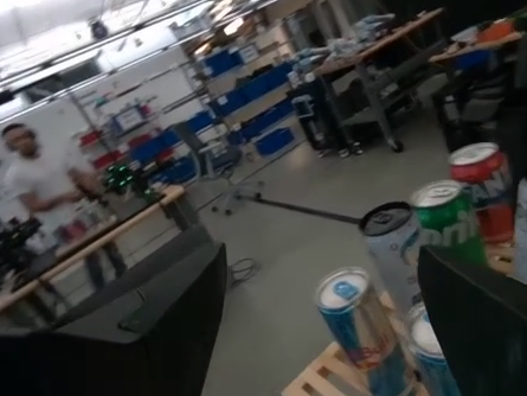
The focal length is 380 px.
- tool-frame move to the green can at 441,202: right 14 centimetres, down 9 centimetres, forward 29 centimetres
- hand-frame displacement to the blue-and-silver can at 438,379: right 8 centimetres, down 14 centimetres, forward 9 centimetres
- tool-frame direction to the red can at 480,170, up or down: down
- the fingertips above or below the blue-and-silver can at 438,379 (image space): above
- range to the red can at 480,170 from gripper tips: 40 centimetres
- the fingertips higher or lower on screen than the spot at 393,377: higher
